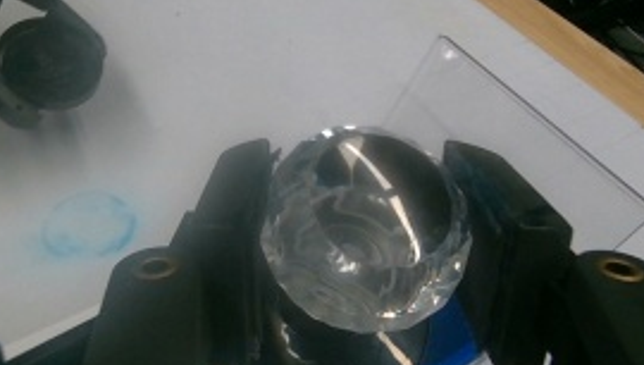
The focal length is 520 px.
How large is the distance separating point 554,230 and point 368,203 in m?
0.029

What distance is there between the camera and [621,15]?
178.0 centimetres

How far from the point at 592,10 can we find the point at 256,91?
1737 millimetres

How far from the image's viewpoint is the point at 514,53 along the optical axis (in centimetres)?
44.3

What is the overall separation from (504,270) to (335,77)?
327 millimetres

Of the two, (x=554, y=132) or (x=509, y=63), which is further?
(x=509, y=63)

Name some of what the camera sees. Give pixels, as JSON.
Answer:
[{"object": "clear faceted round stamp", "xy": [363, 230]}]

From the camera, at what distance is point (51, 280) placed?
259 mm

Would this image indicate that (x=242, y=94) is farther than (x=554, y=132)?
Yes

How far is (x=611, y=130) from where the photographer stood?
15.54 inches

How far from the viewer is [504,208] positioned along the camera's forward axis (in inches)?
3.18

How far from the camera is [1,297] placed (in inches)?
9.84

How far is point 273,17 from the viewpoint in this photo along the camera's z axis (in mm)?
431

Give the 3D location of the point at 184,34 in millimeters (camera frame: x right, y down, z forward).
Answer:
(-108, -116, 401)

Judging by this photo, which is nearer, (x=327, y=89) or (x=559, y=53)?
(x=327, y=89)

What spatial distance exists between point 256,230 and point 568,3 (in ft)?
6.051

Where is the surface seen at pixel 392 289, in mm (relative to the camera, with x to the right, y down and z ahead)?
(11, 17, 85)

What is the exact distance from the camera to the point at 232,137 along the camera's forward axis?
33.8 cm
